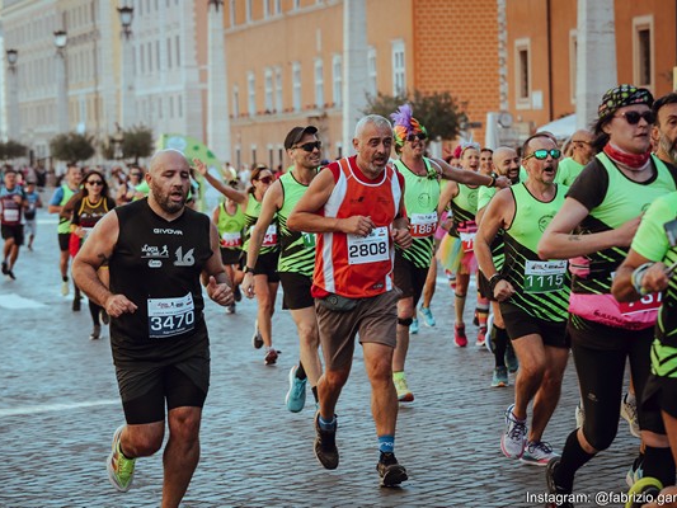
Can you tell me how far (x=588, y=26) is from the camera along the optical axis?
28.9 meters

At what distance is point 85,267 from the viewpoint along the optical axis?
26.9 feet

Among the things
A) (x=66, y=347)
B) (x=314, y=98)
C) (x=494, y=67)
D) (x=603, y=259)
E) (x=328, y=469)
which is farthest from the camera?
(x=314, y=98)

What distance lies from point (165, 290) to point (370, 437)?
3074 millimetres

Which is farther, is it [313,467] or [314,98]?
[314,98]

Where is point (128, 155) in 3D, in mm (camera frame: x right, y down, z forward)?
(-9658, -4536, 79816)

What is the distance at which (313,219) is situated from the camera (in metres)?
9.52

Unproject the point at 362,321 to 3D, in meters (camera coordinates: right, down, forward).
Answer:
(0.13, 0.37, 9.53)

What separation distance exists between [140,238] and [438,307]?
12650 millimetres

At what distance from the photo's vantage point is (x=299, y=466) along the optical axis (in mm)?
9905

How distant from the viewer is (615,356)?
7.50 meters

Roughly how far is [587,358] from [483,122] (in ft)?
154

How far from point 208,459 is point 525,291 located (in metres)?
2.14

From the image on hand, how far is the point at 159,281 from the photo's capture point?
814 cm

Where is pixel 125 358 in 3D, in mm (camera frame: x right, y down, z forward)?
(-1006, 494, 8166)

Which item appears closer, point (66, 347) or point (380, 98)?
point (66, 347)

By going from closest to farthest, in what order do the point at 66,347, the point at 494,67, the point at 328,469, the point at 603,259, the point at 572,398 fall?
the point at 603,259, the point at 328,469, the point at 572,398, the point at 66,347, the point at 494,67

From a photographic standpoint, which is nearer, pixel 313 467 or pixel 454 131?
pixel 313 467

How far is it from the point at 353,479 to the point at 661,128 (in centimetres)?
253

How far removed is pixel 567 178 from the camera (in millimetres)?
12166

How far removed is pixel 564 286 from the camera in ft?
32.8

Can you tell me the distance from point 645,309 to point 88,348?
34.8ft

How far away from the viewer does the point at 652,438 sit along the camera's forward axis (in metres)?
6.66
